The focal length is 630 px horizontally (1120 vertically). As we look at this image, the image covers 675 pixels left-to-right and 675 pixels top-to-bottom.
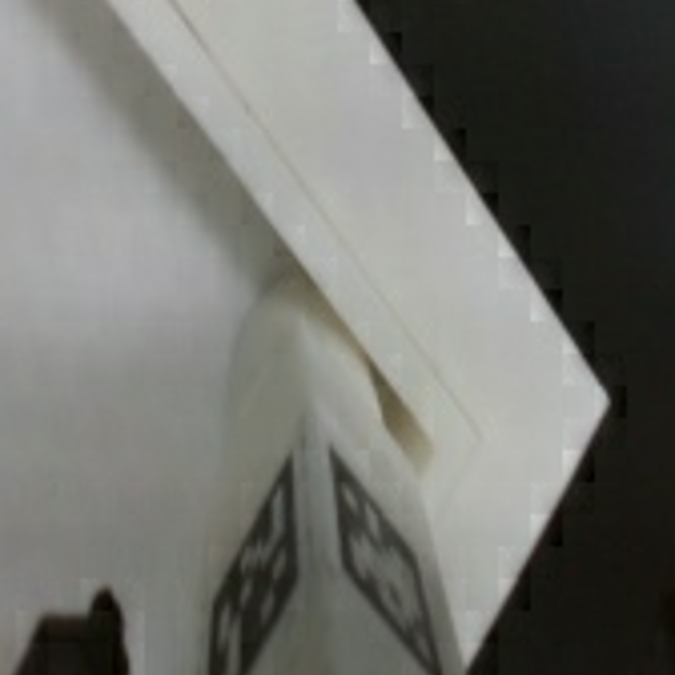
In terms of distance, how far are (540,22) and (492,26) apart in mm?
11

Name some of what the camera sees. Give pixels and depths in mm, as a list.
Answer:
- leg (339, 556): 84 mm

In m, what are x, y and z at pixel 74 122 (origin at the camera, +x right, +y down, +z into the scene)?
(-0.057, -0.026, 0.138)

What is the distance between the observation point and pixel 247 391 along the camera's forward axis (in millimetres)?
131

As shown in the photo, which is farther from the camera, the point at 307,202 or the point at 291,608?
the point at 307,202

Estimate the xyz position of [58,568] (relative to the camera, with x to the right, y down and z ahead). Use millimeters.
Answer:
(-68, 32, 157)

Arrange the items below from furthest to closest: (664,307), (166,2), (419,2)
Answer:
1. (664,307)
2. (419,2)
3. (166,2)

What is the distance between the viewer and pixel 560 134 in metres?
0.151

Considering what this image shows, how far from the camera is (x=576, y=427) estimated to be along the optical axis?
136 mm

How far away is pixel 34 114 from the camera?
0.136 meters

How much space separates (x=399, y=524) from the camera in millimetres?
110

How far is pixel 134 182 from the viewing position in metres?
0.141

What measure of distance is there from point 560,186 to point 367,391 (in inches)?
2.33

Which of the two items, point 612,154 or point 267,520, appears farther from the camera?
point 612,154

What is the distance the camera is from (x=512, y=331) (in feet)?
0.427

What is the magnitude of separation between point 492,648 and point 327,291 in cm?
9.0

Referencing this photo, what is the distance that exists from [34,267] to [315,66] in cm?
7.2

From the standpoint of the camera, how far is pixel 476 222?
125 millimetres
